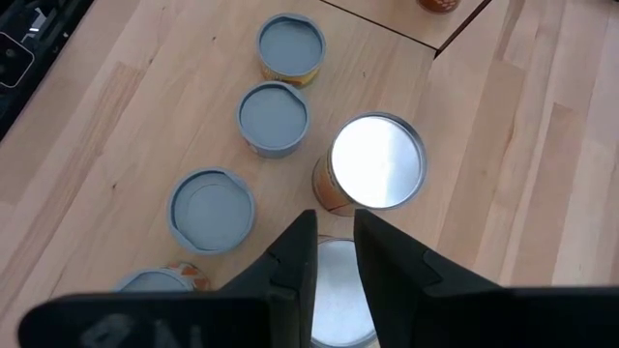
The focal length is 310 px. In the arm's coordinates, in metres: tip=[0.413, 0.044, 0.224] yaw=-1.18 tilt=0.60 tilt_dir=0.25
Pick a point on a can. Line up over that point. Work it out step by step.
Can: pixel (368, 175)
Spot straight below the gripper: (300, 240)
Gap right in the picture ~ 0.036 m
Gap up in the picture ~ 0.039 m
Picture right, in the arm's axes = (cos(yaw), sin(yaw)) = (cos(-1.18), sin(-1.18)) = (0.381, -0.925)
Picture up, in the arm's axes = (-sin(yaw), cos(yaw)) = (0.925, 0.381)
Move = gap right * picture right + gap up * picture up = 0.036 * (0.381, -0.925) + 0.039 * (0.925, 0.381) = (0.050, -0.018) m
Target = tip + move = (0.413, 0.044) + (0.050, -0.018) = (0.463, 0.026) m
Length of the move = sqrt(0.050**2 + (-0.018)**2) = 0.053 m
Lined up already (within 0.02 m)? 0.053 >= 0.02, so no
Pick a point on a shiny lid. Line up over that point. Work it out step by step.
Shiny lid: pixel (342, 325)
Spot straight below the gripper: (300, 240)
Gap right in the picture ~ 0.018 m
Gap up in the picture ~ -0.054 m
Picture right, in the arm's axes = (cos(yaw), sin(yaw)) = (cos(-1.18), sin(-1.18)) = (0.381, -0.925)
Picture up, in the arm's axes = (-sin(yaw), cos(yaw)) = (0.925, 0.381)
Move = gap right * picture right + gap up * picture up = 0.018 * (0.381, -0.925) + (-0.054) * (0.925, 0.381) = (-0.043, -0.037) m
Target = tip + move = (0.413, 0.044) + (-0.043, -0.037) = (0.370, 0.007) m
Length of the move = sqrt((-0.043)**2 + (-0.037)**2) = 0.057 m
Lined up already (within 0.02 m)? 0.057 >= 0.02, so no
